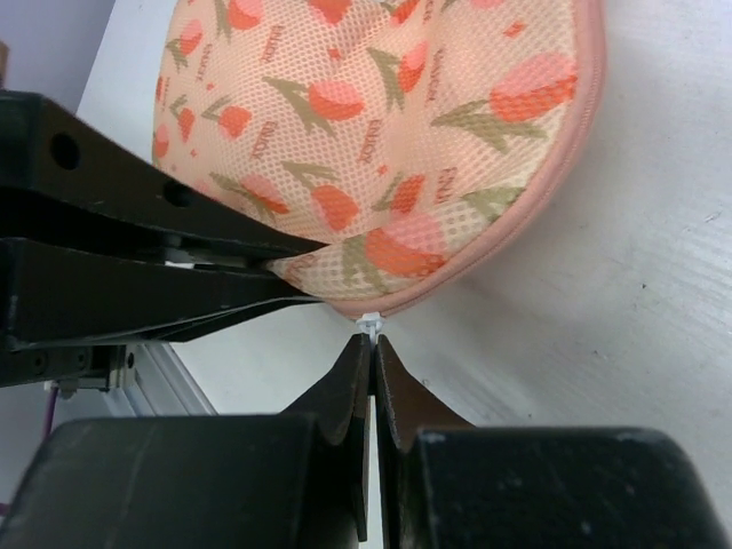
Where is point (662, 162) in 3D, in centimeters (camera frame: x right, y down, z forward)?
(10.6, -4.4, 16.3)

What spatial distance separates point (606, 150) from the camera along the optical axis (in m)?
0.18

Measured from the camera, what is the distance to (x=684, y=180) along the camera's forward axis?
0.521ft

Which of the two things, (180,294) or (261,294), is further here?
(261,294)

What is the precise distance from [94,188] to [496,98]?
0.385 feet

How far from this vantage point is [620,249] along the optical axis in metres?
0.17

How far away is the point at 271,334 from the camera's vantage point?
0.28 metres

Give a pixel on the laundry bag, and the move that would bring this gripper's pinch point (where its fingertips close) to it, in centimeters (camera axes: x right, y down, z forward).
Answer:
(378,126), offset (0.3, -8.7, 5.1)

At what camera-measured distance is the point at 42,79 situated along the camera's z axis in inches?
21.62

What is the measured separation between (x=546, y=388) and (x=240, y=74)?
0.628ft

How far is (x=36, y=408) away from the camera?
0.50 m

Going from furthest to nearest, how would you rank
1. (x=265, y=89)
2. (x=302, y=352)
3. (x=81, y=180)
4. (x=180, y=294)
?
(x=302, y=352), (x=265, y=89), (x=180, y=294), (x=81, y=180)

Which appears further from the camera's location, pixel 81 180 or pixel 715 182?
pixel 715 182

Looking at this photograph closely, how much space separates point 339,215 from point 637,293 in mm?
120

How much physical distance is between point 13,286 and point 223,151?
5.25 inches

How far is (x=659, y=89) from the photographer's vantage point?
6.59 inches

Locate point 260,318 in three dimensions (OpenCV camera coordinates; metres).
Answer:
(-0.074, 0.024, 0.289)

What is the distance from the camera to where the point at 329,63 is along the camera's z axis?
21.2 centimetres
